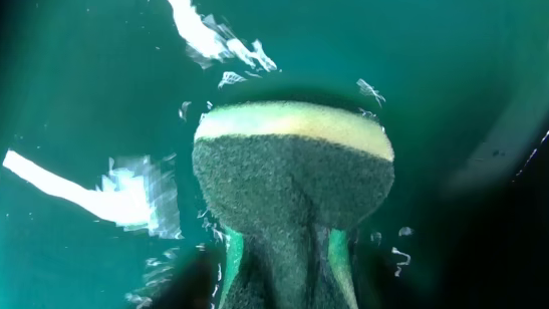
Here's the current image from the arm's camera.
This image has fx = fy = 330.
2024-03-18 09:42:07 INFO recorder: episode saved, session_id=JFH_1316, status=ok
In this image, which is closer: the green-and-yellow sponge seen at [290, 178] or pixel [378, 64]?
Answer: the green-and-yellow sponge seen at [290, 178]
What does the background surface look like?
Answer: It is a smooth, shiny green surface with white streaks and specks on it.
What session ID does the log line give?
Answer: The session ID in the log line is JFH_1316.
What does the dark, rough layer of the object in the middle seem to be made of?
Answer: It seems to be made of a coarse, fibrous scouring material.
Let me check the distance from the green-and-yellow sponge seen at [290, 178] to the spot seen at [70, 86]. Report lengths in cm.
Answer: 8.3 centimeters
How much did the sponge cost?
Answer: The photo doesn't show what the sponge cost, so I can't tell.
